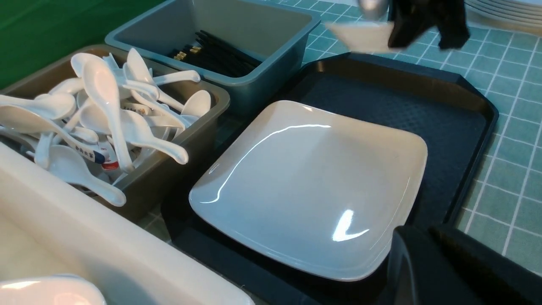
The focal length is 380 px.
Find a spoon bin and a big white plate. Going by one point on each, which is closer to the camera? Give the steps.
Spoon bin: pixel (145, 184), depth ~ 42.8 cm
Big white plate: pixel (305, 192), depth ~ 47.3 cm
Depths: 42.8 < 47.3
Closer to the camera: spoon bin
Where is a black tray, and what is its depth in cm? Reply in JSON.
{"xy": [411, 98], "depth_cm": 59.4}
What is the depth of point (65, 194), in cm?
31.8
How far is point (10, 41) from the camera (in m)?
0.535
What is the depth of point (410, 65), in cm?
61.0
